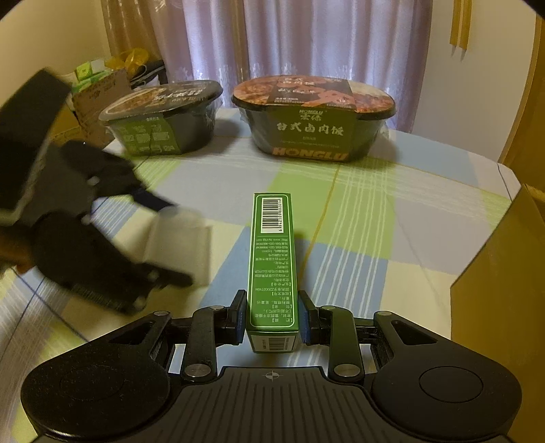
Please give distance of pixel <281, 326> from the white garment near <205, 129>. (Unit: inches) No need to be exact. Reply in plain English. The camera can't see the white garment from here.
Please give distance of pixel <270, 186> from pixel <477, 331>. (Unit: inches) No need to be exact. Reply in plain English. It's about 10 in.
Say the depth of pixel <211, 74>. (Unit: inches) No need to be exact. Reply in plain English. Estimated at 45 in.
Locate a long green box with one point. <273, 252>
